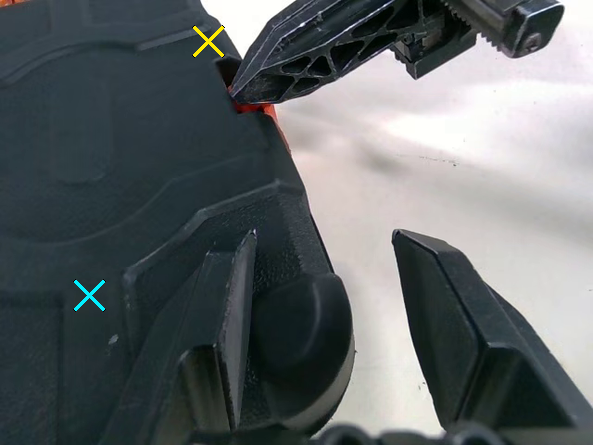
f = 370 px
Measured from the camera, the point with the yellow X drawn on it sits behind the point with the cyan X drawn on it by 2.2in.
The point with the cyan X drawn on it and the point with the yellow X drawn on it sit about 4.4in from each other.
